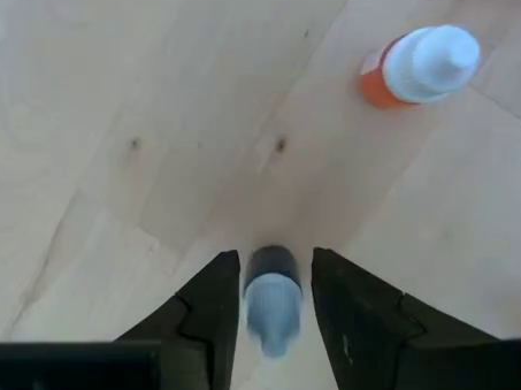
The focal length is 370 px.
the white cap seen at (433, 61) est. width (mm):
16
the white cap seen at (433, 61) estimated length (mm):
23
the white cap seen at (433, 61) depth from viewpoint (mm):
79
